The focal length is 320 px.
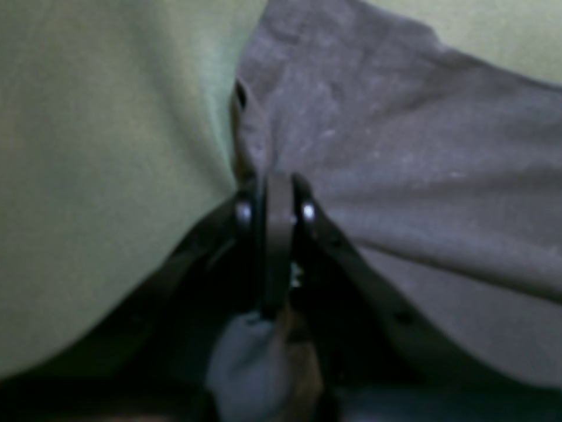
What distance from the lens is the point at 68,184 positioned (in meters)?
0.12

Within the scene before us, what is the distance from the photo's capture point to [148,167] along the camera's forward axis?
123mm

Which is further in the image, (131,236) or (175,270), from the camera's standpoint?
(131,236)

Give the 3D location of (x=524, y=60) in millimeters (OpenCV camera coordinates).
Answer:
(89, -55, 120)

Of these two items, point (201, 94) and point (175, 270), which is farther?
point (201, 94)

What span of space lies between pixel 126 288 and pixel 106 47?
4.10 inches

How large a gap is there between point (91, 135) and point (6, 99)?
48 mm

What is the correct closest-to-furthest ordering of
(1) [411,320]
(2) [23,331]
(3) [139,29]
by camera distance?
1. (1) [411,320]
2. (2) [23,331]
3. (3) [139,29]

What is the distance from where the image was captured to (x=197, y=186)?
0.12 metres

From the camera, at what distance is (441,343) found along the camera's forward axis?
59 millimetres

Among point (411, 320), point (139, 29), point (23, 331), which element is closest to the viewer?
point (411, 320)

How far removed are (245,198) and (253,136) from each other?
3.1 cm

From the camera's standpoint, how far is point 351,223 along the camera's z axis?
0.396 ft

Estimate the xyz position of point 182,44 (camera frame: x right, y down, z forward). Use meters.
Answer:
(-0.042, -0.070, 0.133)

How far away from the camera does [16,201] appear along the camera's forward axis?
12.5cm

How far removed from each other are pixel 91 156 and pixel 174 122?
1.46 inches

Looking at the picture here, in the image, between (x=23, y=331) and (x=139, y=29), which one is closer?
(x=23, y=331)

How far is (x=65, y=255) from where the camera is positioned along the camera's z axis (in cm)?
11.8

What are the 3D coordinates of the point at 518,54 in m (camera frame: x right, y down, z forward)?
(0.087, -0.058, 0.121)

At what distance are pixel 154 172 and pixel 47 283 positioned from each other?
2.33 inches

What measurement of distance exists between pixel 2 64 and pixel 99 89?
53 millimetres

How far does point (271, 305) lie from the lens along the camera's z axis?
0.334ft

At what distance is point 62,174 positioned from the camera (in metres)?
0.13
